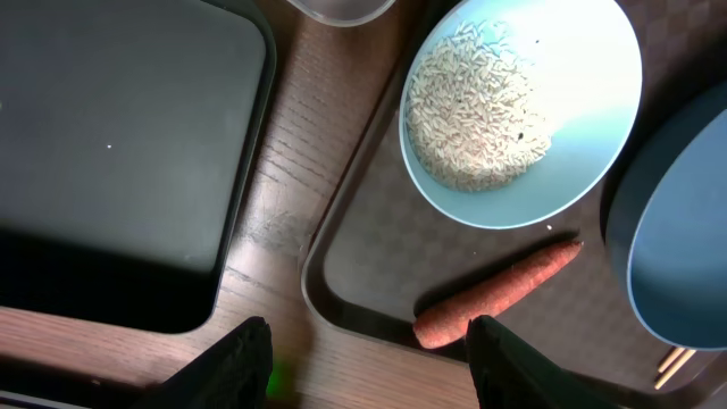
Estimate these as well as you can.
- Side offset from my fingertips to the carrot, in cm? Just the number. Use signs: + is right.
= 8.4
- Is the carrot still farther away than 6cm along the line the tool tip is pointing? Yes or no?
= Yes.
